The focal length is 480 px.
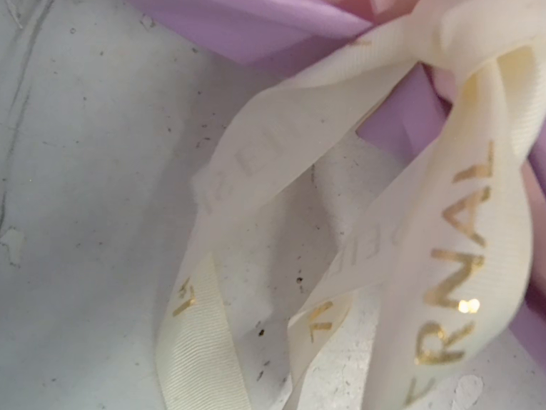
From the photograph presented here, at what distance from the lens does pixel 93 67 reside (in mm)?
164

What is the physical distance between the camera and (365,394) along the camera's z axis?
8.0 cm

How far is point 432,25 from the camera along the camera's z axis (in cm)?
8.6

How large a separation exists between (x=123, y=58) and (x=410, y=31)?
0.103 metres

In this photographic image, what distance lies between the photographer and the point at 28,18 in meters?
0.162

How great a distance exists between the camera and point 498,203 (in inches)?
2.83

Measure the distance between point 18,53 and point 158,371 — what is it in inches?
4.05

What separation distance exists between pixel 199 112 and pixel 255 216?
0.037 metres

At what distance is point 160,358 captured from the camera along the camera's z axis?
17.3 centimetres

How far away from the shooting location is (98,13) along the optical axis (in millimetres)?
163

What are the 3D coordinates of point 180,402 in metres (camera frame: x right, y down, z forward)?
(-0.028, 0.061, 0.174)

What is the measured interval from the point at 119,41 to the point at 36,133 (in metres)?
0.036

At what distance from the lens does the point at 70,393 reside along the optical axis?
17.2cm

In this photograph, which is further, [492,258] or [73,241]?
[73,241]

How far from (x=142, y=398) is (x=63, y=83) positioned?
3.84 inches

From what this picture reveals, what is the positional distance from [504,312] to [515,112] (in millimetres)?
33

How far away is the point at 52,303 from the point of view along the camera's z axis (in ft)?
0.557

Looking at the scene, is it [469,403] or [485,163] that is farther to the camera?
[469,403]

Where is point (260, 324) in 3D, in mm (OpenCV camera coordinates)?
(-3, 38, 174)

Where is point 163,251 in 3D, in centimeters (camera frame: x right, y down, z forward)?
(-3.4, 1.4, 17.0)
